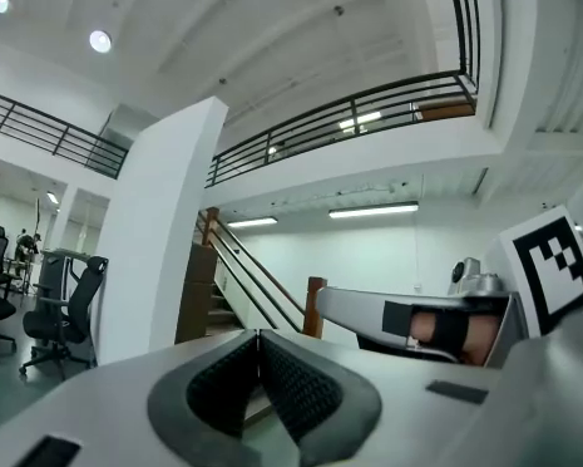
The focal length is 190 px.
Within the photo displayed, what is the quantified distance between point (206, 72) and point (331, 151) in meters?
4.774

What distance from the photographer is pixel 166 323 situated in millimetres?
544

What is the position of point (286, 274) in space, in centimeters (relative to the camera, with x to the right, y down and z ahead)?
(-8.4, 75.8, 347.8)

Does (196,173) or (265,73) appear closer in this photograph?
(196,173)

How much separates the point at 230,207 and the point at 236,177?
589mm

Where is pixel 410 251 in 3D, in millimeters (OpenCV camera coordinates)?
(1697, 247, 2545)

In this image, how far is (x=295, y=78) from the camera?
166.98 inches

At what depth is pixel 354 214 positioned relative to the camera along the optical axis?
251.9 centimetres

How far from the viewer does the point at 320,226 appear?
11.110ft

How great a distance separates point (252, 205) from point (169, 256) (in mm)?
2631

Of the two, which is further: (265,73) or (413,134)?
(265,73)

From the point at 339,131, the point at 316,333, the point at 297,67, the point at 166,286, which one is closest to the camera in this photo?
the point at 166,286

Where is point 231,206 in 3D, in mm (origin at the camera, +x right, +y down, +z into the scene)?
(-1035, -477, 3147)

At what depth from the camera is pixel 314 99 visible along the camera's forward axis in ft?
15.797

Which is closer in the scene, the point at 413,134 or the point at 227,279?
the point at 413,134

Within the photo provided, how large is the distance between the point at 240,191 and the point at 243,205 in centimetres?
36.7

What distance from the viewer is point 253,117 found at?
551.9cm

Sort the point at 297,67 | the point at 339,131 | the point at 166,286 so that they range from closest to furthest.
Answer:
1. the point at 166,286
2. the point at 339,131
3. the point at 297,67

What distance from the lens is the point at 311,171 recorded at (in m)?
2.187

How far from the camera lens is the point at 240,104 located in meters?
5.124

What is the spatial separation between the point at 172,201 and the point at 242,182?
2.294 metres

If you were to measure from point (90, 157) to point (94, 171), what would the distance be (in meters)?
0.437

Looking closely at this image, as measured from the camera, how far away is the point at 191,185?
0.680m
